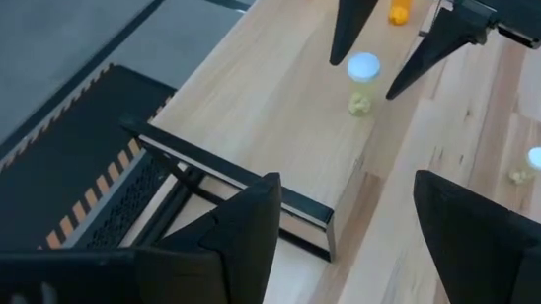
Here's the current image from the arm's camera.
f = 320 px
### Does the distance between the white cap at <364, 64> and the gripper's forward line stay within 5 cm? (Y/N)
Y

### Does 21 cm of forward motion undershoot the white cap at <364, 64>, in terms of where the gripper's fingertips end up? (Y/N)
N

